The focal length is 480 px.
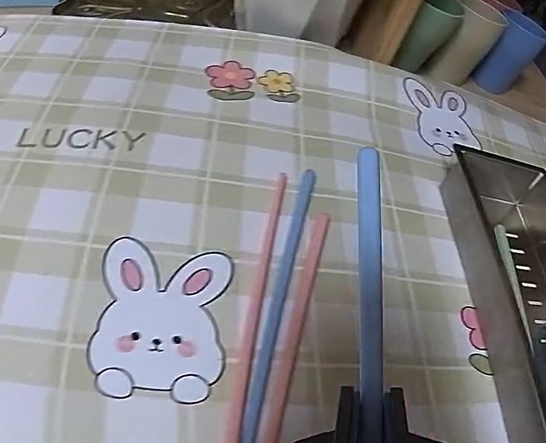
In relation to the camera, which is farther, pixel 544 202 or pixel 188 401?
pixel 544 202

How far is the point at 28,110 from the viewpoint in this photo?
0.32 meters

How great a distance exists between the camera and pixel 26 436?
18.6cm

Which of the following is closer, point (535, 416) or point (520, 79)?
point (535, 416)

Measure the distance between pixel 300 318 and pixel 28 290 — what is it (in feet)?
0.50

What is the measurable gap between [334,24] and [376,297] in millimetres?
385

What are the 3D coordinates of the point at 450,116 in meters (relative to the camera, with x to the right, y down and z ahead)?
(0.167, -0.106, 0.431)

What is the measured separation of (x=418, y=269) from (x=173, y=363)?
16.9 cm

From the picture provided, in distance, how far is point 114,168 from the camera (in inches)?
11.82

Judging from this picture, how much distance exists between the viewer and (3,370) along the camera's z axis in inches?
7.99

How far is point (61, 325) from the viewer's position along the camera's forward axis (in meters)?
0.23

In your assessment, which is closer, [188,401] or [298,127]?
[188,401]

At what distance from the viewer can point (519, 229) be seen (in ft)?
1.17

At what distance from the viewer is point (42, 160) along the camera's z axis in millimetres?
293

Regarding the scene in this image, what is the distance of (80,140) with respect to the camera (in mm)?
311

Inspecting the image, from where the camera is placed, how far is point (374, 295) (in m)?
0.14

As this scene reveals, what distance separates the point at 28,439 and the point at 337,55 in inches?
15.42

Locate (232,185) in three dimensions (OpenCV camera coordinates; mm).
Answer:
(-27, -24, 312)

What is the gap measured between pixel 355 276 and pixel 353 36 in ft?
1.09

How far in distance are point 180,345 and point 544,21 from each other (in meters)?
0.78

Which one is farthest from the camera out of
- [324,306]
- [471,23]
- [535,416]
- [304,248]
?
[471,23]

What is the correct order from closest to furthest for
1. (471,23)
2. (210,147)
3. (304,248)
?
(304,248) → (210,147) → (471,23)

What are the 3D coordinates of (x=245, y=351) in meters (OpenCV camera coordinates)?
(-0.015, 0.066, 0.239)
